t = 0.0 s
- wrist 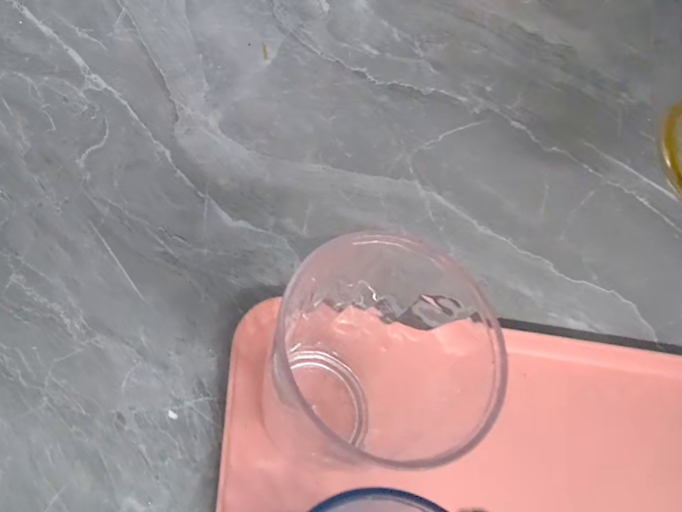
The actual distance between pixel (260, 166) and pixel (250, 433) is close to 16.8 centimeters.
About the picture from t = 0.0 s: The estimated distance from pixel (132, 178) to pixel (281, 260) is 11.4 centimeters.
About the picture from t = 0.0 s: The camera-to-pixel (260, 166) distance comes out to 41.8 centimeters.
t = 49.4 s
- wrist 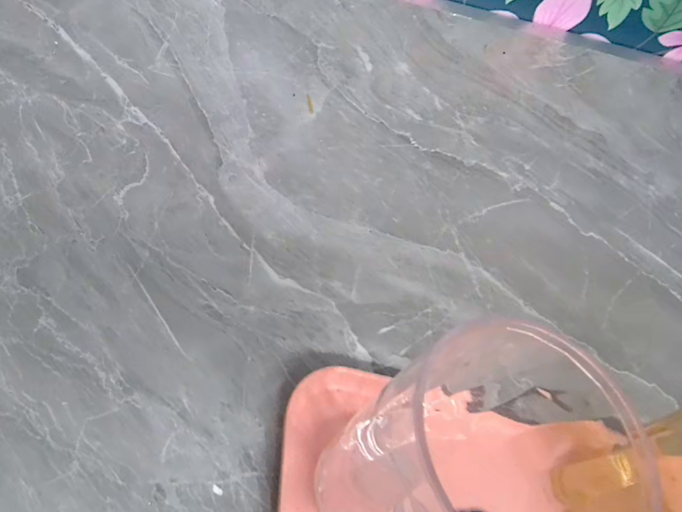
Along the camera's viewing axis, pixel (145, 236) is 35.7 centimeters out.
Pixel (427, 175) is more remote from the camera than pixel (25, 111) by 10.0 centimeters.
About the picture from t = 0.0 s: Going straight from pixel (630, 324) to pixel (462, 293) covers 22.2 centimeters.
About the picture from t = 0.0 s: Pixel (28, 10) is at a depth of 42.0 centimeters.
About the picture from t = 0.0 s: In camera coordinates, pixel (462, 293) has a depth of 25.6 centimeters.
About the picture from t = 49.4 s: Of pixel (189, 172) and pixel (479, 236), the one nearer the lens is pixel (189, 172).
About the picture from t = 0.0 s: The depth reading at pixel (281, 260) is 39.5 centimeters.
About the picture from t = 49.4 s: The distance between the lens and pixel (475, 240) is 45.0 centimeters.
